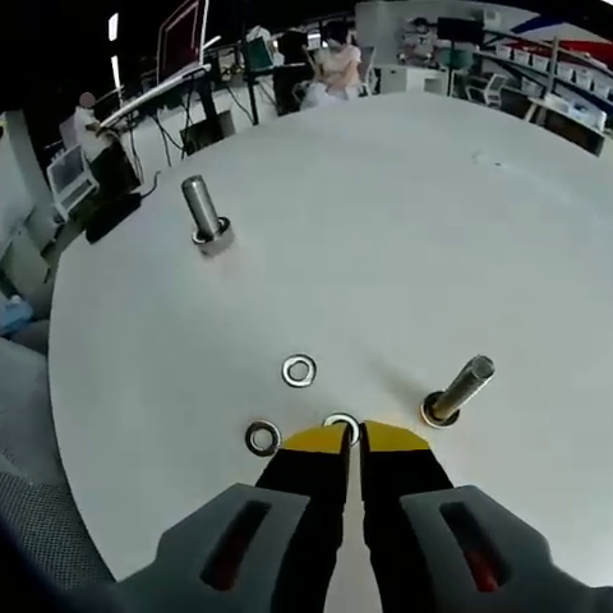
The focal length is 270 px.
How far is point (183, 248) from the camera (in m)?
0.22
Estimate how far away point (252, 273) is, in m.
0.19
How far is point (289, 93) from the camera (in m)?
1.96
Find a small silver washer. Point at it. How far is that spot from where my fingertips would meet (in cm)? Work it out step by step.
Where the fingertips would meet: pixel (370, 413), depth ≈ 12.8 cm
Small silver washer: pixel (298, 358), depth ≈ 14.6 cm
Forward = object depth − fingertip depth = 14.6 − 12.8 = 1.8 cm
Right of the fingertips ≈ -3.9 cm
Down from the fingertips ≈ -2.5 cm
Distance = √(forward² + right² + down²) = √(1.8² + (-3.9)² + (-2.5)²) = 5.0 cm
